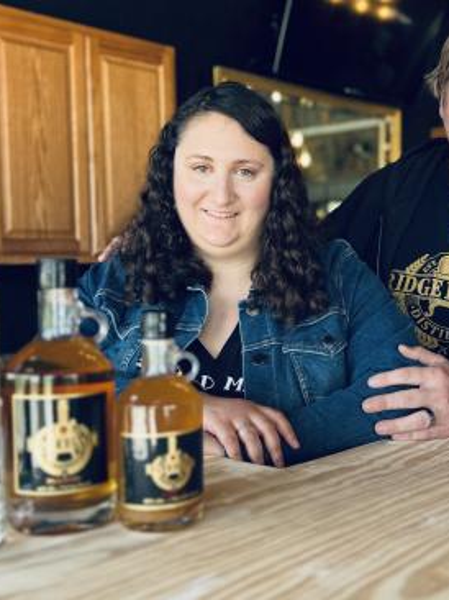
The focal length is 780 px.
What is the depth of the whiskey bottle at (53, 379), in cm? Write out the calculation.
Opposite edges: (55, 258), (60, 534)
Actual size ≈ 23.3 cm
Apparent size = sqrt((60 - 55)^2 + (534 - 258)^2) = 276 px
Distance = focal length * actual size / apparent size = 780 * 23.3 / 276 = 65.8 cm
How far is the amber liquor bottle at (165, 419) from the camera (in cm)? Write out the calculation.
Opposite edges: (158, 309), (162, 530)
Actual size ≈ 19.2 cm
Apparent size = sqrt((162 - 158)^2 + (530 - 309)^2) = 221 px
Distance = focal length * actual size / apparent size = 780 * 19.2 / 221 = 67.8 cm
